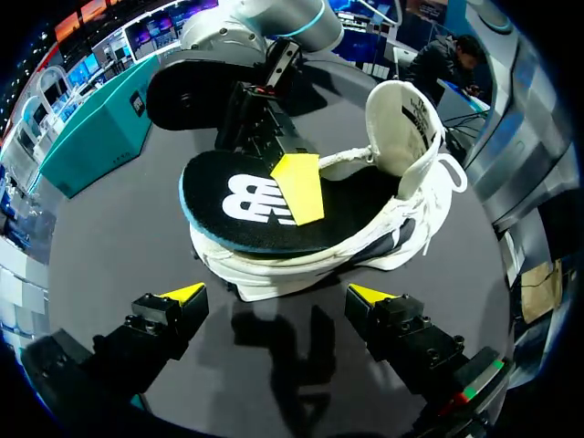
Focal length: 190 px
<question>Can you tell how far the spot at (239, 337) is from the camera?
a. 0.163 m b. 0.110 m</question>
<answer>a</answer>
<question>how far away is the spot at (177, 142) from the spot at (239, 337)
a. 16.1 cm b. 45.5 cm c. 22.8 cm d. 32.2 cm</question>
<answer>d</answer>
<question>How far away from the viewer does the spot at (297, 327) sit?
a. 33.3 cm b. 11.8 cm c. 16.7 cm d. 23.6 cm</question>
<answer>c</answer>
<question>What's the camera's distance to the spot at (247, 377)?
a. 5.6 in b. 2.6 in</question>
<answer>a</answer>
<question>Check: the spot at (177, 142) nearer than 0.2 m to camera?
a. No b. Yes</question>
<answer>a</answer>
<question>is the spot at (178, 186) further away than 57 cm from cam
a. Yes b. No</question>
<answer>b</answer>
